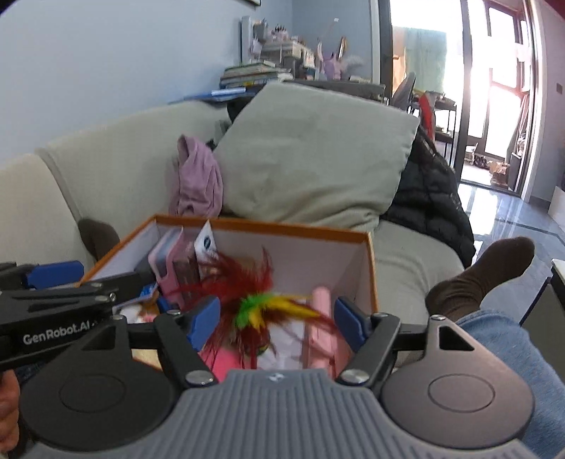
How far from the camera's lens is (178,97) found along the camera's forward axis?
34.45 inches

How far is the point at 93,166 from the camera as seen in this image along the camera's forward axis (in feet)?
1.337

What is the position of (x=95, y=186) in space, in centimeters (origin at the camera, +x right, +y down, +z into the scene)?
(-34.6, -9.7, 40.7)

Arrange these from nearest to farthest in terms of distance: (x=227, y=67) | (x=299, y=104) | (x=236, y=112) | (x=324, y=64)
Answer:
(x=299, y=104) < (x=236, y=112) < (x=227, y=67) < (x=324, y=64)

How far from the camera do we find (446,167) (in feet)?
1.888

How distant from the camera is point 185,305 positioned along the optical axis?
33.5 centimetres

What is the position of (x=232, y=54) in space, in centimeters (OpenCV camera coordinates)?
(-23.9, -94.7, 112.0)

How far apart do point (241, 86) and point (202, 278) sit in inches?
41.95

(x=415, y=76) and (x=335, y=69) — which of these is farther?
(x=335, y=69)

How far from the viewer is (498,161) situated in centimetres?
245.9

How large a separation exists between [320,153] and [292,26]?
2059mm

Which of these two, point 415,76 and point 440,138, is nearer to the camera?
point 415,76

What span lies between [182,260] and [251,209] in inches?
9.77

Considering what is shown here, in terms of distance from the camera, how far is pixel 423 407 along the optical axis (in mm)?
43

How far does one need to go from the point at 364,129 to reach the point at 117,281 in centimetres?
55.5

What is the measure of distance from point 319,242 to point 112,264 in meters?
0.254

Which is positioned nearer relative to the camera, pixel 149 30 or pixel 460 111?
pixel 149 30

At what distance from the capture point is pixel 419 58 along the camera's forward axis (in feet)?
6.789

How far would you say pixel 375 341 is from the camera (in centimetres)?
7.3

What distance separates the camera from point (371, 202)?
1.562 ft

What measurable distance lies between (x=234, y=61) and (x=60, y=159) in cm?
113.0

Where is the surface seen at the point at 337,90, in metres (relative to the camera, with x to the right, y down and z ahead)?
(0.247, -0.621, 0.976)

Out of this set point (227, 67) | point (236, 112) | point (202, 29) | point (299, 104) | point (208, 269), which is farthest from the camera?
point (227, 67)
